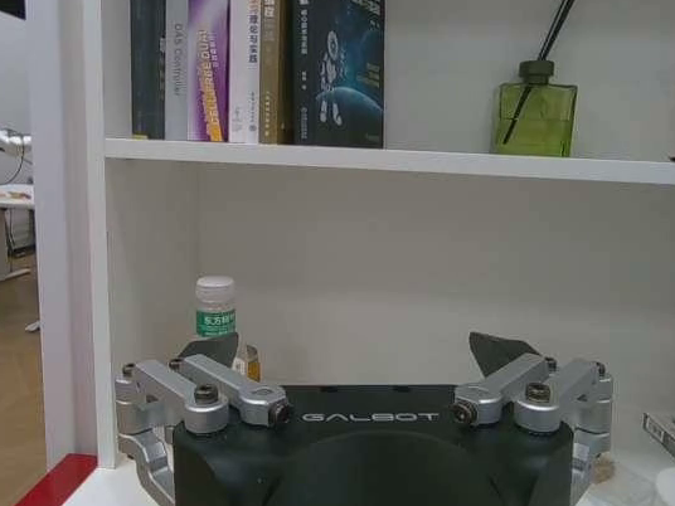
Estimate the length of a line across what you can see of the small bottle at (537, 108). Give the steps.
Physical size ≈ 8.8 cm
Endpoints: (497, 104), (574, 112)
Size in pixels = √((574 − 497)² + (112 − 104)²) = 77 px
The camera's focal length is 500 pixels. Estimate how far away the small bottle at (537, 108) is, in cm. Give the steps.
Depth = focal length × physical size ÷ size in pixels = 500 × 8.8 ÷ 77 = 57.1 cm
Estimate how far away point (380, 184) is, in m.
0.656
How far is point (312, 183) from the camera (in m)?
0.665
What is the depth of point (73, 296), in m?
0.736
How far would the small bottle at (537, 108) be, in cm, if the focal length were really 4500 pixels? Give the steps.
Depth = focal length × physical size ÷ size in pixels = 4500 × 8.8 ÷ 77 = 514.3 cm
